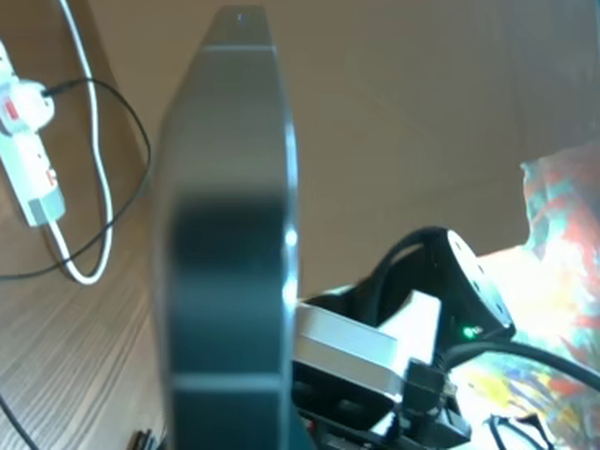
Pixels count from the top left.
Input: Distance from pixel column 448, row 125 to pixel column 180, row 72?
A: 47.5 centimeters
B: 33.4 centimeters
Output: A
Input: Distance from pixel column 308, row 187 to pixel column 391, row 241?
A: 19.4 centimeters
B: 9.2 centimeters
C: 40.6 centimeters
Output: A
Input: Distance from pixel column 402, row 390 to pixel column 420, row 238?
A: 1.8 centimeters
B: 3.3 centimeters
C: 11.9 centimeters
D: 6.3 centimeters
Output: C
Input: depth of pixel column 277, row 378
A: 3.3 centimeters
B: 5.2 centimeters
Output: B
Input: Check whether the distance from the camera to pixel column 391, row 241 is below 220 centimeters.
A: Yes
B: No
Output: A
